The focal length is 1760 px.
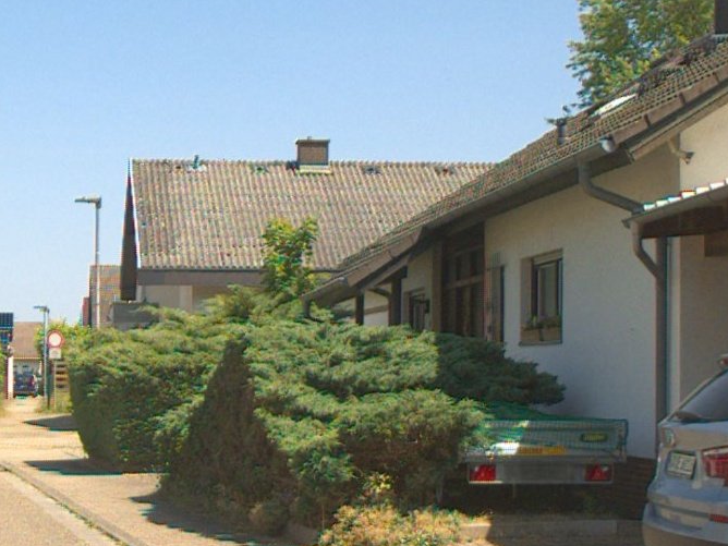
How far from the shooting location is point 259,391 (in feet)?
56.1

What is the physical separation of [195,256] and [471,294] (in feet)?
64.7

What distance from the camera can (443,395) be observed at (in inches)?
714

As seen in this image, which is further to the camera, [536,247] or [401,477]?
[536,247]

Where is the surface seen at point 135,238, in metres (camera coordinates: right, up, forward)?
(-5.87, 0.87, 45.19)

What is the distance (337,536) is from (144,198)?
32.6 m

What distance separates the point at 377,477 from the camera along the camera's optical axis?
664 inches

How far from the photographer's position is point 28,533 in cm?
1696

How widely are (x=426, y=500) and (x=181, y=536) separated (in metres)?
2.37

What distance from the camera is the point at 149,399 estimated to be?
2640cm

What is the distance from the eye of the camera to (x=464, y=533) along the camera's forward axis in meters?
15.9

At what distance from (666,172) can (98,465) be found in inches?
549

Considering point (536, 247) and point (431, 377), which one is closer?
point (431, 377)

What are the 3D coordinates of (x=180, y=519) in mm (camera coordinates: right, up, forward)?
(-1949, -2500, 18636)

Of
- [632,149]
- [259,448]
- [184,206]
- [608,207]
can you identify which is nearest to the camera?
[632,149]

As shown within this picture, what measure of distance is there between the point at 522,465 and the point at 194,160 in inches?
1346

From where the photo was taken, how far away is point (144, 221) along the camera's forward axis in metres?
46.4

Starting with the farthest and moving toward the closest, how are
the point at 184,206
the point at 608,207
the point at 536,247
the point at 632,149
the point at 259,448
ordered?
the point at 184,206, the point at 536,247, the point at 608,207, the point at 259,448, the point at 632,149

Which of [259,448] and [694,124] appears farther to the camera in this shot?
[259,448]

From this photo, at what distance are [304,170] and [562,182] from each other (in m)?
32.0

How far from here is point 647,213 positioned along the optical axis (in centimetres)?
1585

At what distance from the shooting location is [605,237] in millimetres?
18783

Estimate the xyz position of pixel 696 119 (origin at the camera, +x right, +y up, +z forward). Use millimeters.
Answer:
(2870, 1263, 15987)
